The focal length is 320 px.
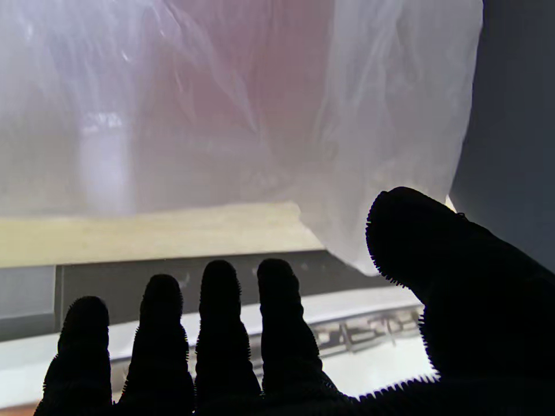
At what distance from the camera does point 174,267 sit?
35.2 centimetres

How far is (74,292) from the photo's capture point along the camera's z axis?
0.29 meters

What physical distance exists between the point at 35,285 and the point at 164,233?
0.438ft

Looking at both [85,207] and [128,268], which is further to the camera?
[128,268]

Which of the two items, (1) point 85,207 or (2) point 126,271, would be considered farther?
(2) point 126,271

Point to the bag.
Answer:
[167, 110]

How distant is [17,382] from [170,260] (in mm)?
173

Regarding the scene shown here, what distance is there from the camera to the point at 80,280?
0.30m

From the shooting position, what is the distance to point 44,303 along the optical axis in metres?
0.27

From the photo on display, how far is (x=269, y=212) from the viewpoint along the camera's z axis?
32.1cm

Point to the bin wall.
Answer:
(541,144)

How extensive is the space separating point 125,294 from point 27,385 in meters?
0.11

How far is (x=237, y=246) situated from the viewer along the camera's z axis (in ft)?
1.23

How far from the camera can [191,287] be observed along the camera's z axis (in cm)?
34.7

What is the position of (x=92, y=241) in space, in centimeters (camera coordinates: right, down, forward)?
(-17.5, 3.2, 28.0)

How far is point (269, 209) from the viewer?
0.32 metres

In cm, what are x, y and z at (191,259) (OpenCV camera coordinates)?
(-10.4, 6.1, 36.7)

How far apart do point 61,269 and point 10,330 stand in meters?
0.07
